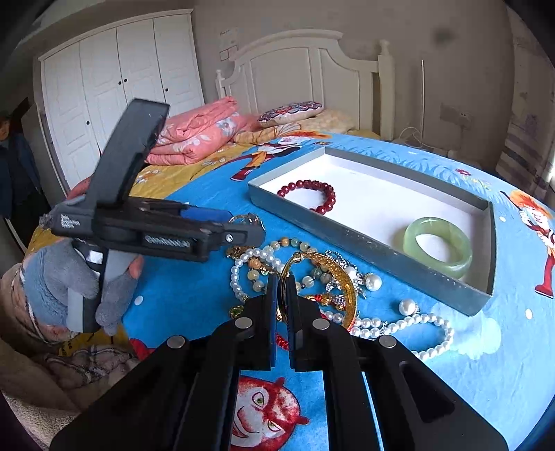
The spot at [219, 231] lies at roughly 15.5 cm from the camera.
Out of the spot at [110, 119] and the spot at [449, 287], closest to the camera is the spot at [449, 287].
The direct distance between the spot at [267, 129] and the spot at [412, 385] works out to 119.1 cm.
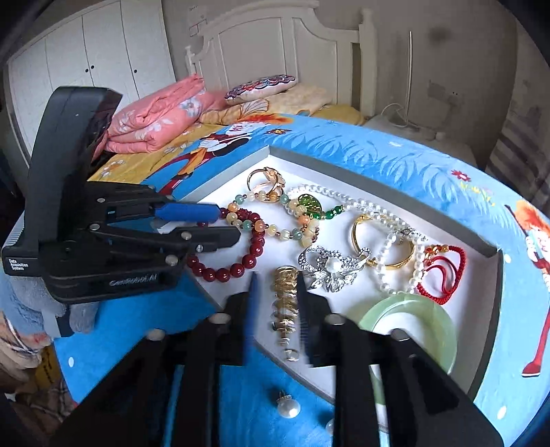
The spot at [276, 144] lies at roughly 32.8 cm from the camera.
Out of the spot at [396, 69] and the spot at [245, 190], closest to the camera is the spot at [245, 190].
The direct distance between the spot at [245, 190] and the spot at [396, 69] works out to 99.8 cm.
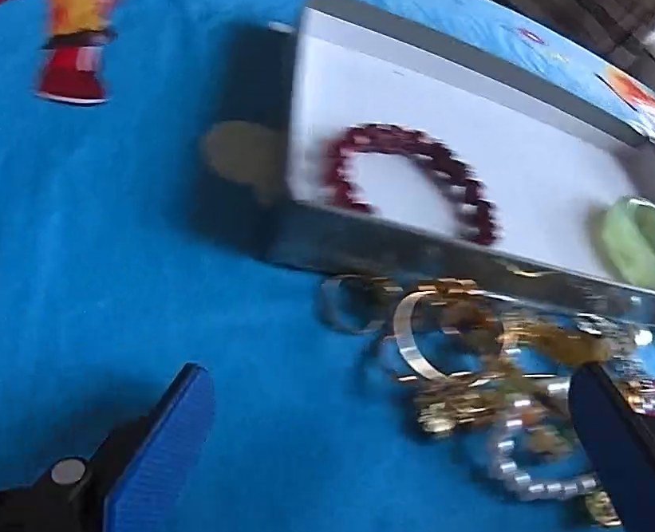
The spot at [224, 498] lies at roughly 12.2 cm from the camera.
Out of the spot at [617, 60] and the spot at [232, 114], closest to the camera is the spot at [232, 114].
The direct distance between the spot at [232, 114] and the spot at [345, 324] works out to 10.9 cm.
